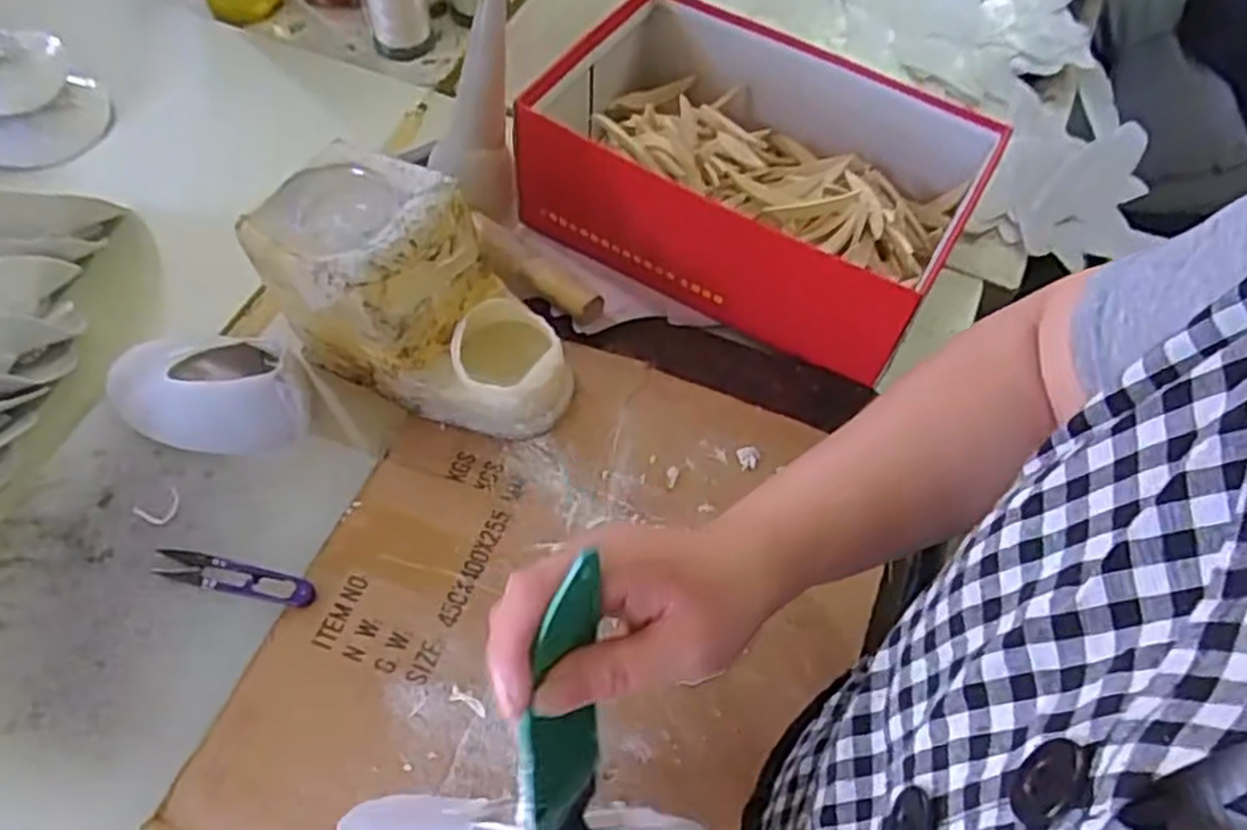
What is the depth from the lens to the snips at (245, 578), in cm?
50.5
